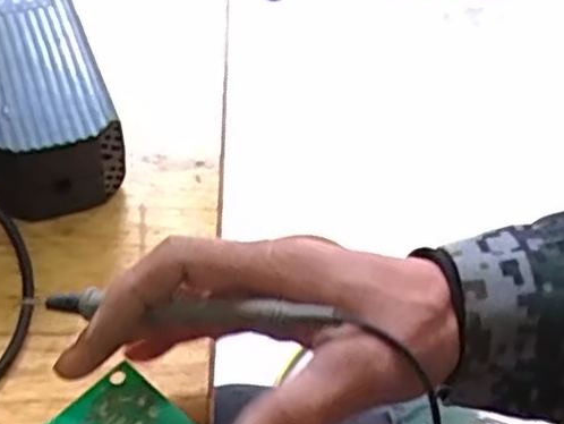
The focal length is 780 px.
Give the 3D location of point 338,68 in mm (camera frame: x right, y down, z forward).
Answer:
(115, -293, 1570)

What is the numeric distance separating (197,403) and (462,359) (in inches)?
5.28

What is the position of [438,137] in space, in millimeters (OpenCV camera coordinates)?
(359, -170, 1762)

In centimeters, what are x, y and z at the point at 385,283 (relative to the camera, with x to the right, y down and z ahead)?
(4.3, 2.9, 31.9)

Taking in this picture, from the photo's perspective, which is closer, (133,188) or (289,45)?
(133,188)

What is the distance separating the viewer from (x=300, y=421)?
283 millimetres

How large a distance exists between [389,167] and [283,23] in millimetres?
468

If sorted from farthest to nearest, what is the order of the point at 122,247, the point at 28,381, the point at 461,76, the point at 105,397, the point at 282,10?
1. the point at 461,76
2. the point at 282,10
3. the point at 122,247
4. the point at 28,381
5. the point at 105,397

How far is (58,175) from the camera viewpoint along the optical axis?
0.422 meters

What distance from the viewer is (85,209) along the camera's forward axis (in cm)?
45.0

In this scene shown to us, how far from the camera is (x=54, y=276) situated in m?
0.420

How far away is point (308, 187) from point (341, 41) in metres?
0.421

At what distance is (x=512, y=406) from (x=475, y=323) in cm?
6.0

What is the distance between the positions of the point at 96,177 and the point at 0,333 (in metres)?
0.097

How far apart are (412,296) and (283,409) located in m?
0.074

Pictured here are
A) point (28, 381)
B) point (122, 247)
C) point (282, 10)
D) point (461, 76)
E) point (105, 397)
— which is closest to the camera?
point (105, 397)

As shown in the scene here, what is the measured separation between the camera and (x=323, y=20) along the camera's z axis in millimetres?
1511

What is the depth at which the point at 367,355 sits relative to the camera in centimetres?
29.5

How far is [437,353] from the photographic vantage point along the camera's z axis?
323mm

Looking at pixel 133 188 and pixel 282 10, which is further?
pixel 282 10

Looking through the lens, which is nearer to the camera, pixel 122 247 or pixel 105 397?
pixel 105 397

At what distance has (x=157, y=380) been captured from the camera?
0.391 m

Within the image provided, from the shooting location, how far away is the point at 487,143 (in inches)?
71.88
